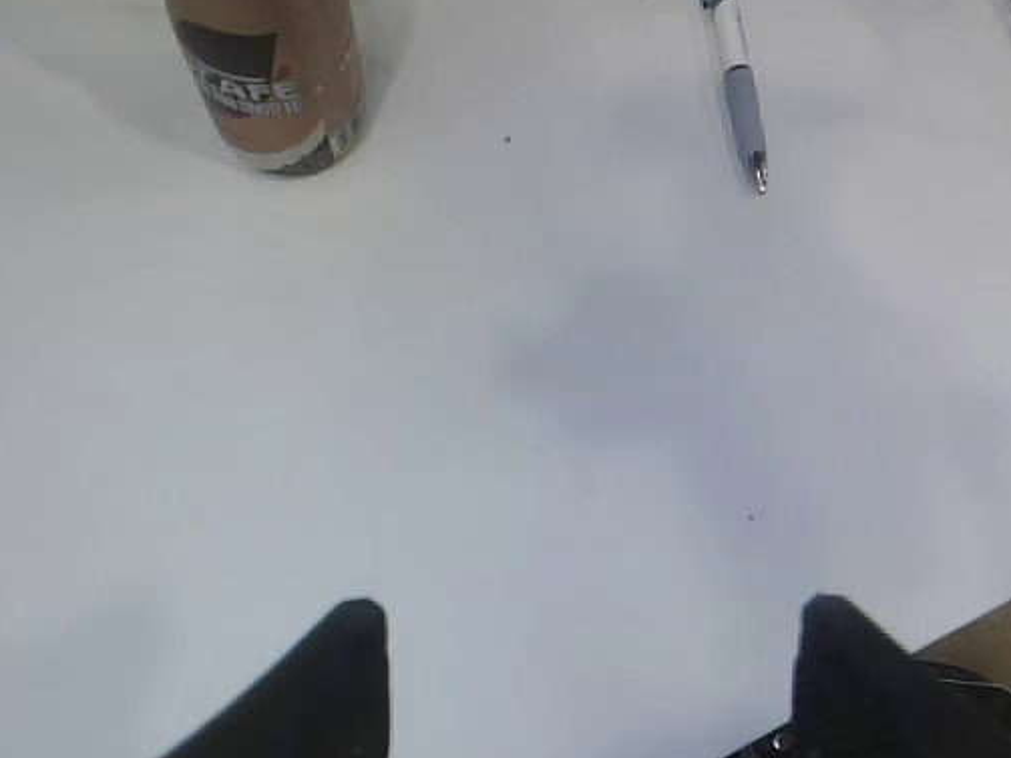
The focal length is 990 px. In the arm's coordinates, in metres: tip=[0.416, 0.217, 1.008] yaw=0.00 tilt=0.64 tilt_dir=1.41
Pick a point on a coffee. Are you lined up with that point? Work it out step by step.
Coffee: at (264, 61)
Where the gripper would land if lowered vertically: (504, 672)
Offset right in the image ≈ -0.085 m
Offset up in the image ≈ 0.186 m
Image right, in the arm's axes = (cos(yaw), sin(yaw)) = (cos(0.00), sin(0.00)) = (1.000, 0.000)
Image up, in the arm's axes = (-sin(yaw), cos(yaw)) = (0.000, 1.000)
Move = offset right * image right + offset up * image up = -0.085 * (1.000, 0.000) + 0.186 * (0.000, 1.000) = (-0.085, 0.186) m
Goal = tip + move = (0.416, 0.217) + (-0.085, 0.186) = (0.331, 0.403) m
Distance to move = sqrt((-0.085)^2 + 0.186^2) = 0.205 m
Lined up (within 0.02 m)? 0.205 >= 0.02, so no
